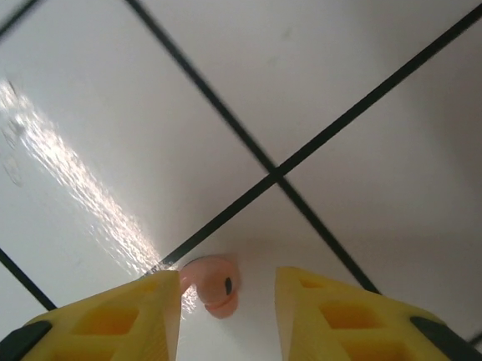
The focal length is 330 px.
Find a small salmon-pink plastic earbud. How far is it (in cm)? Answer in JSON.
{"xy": [215, 275], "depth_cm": 12.1}
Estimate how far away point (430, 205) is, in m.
0.12
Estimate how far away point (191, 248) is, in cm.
12.3
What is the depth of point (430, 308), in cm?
12.4
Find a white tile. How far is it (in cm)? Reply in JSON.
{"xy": [124, 162], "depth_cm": 11.9}
